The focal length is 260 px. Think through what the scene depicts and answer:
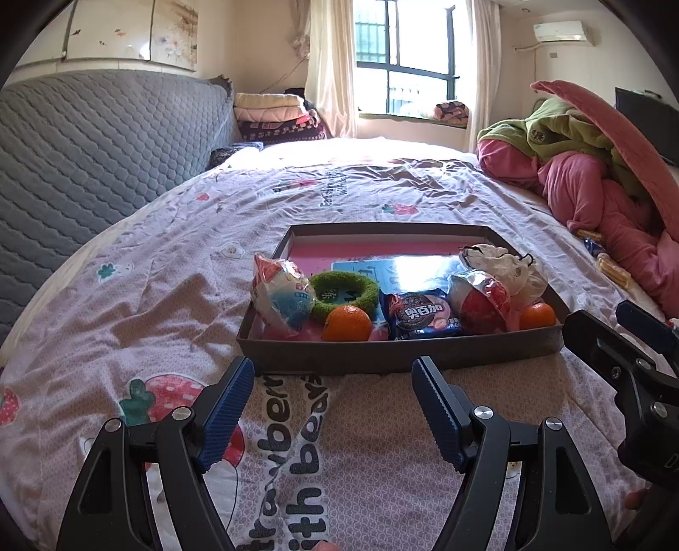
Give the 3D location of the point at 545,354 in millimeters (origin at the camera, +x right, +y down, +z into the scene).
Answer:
(199, 61, 184)

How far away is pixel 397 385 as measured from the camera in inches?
7.07

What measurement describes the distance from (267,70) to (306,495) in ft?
9.899

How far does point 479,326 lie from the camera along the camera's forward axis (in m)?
0.181

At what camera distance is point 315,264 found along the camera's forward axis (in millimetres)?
325

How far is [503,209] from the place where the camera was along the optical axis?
500mm

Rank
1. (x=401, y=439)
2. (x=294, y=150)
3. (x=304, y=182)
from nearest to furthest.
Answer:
(x=401, y=439) → (x=304, y=182) → (x=294, y=150)

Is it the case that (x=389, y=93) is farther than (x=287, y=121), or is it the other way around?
(x=389, y=93)

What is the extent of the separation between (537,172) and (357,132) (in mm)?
2251

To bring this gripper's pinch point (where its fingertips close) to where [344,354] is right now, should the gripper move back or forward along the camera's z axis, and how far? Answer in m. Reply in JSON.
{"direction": "forward", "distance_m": 0.049}

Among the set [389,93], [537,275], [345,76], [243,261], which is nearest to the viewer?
[537,275]

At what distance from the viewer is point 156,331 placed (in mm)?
233

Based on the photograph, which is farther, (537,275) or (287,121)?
(287,121)

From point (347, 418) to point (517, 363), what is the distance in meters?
0.153

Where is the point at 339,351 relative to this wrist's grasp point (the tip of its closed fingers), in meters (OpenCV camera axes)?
(0.003, 0.007, 0.047)

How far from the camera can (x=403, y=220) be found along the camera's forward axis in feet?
1.440

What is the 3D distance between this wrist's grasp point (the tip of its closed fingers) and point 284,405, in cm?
6.7

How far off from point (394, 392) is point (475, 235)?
0.293 m

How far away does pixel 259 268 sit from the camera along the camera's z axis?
0.211 meters

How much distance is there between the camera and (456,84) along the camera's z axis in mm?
2419

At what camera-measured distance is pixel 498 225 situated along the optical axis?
0.427 m

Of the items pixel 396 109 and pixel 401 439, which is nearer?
pixel 401 439

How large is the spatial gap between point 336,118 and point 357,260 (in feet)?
8.083

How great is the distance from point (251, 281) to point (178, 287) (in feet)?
0.295

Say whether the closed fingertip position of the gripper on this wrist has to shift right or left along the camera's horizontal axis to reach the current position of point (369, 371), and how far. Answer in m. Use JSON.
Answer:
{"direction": "right", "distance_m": 0.026}

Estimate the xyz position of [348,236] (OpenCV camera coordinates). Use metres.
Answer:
(0.018, -0.077, 0.365)

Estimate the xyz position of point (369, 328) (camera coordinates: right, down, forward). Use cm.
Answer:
(2.5, 2.8, 19.0)
